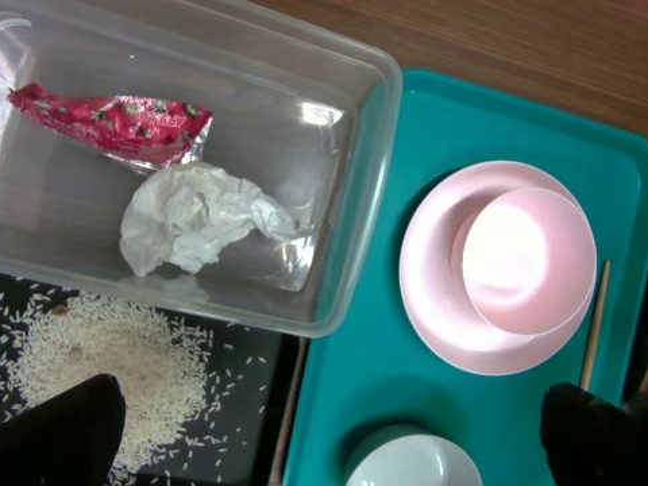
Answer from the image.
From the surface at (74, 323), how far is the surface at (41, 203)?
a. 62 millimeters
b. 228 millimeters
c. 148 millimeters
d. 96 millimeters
d.
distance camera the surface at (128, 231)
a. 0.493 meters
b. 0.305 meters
b.
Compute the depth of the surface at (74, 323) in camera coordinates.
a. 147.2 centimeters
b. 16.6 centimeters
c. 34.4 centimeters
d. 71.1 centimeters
c.
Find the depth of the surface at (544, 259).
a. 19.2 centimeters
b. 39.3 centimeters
b.
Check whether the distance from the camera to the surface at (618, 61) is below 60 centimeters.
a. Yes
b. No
a.
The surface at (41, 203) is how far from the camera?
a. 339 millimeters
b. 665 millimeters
a.
